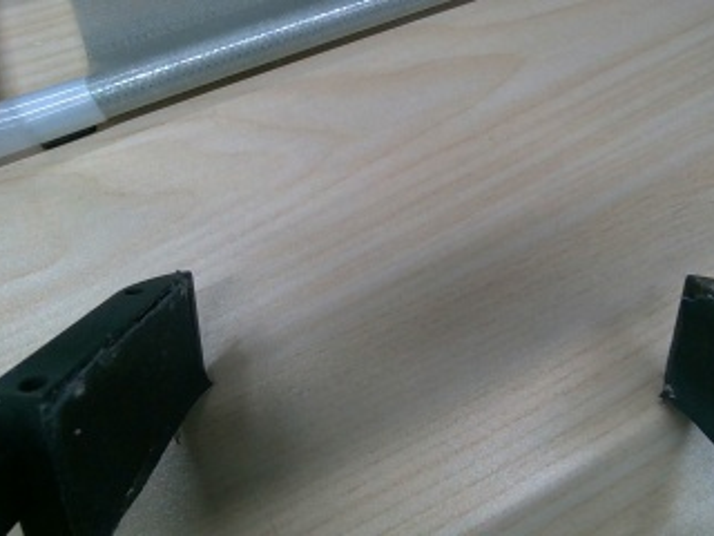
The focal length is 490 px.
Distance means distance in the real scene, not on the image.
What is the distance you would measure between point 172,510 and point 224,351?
31mm

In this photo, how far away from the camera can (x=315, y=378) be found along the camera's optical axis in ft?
0.34

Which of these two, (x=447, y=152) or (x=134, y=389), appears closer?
(x=134, y=389)

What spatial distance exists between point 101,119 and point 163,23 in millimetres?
42

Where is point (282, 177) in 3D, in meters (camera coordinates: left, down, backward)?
(0.019, -0.023, -0.125)

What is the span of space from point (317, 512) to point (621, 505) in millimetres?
58

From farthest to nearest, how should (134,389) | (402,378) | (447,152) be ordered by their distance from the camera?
(447,152), (402,378), (134,389)

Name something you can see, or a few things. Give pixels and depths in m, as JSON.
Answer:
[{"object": "shelf rack", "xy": [197, 56], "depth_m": 0.130}]

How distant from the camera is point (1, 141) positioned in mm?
123

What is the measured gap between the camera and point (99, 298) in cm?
11.3

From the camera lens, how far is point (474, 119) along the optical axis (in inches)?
5.11

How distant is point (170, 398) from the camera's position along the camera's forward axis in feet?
0.27

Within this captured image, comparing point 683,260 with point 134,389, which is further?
point 683,260

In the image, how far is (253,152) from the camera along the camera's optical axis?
0.13 m

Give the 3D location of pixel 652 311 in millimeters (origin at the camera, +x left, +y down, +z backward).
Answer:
(-67, 10, -104)

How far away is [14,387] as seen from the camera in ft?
0.20

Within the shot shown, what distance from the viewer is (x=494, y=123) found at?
0.13 m

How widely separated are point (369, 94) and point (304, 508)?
0.10 m
